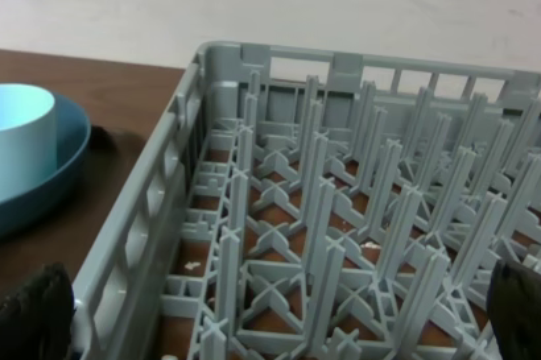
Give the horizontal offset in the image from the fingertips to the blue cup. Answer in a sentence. To be in line with the blue cup, the fingertips should slide 17.8 cm to the left.
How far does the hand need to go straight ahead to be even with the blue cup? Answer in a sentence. The fingertips would come level with the blue cup after a forward move of 18.1 cm.
